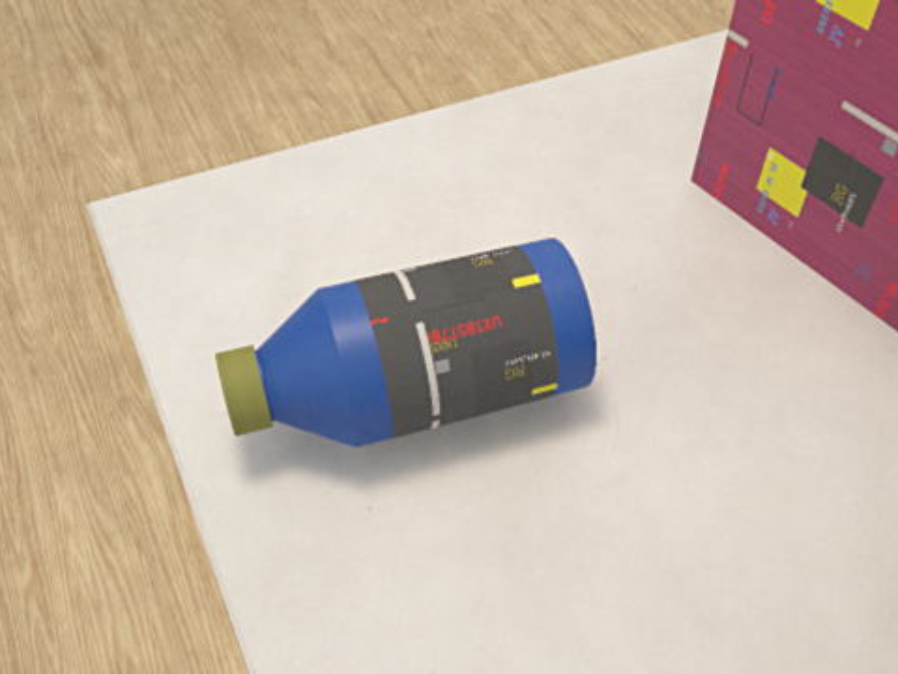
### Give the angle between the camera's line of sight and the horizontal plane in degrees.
51

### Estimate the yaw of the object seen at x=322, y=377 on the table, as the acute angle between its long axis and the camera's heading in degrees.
73

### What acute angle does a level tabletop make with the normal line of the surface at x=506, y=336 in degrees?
47

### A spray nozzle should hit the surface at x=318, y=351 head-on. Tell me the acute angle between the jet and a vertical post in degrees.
39

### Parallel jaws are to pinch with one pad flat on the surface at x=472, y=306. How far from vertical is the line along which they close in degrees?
18

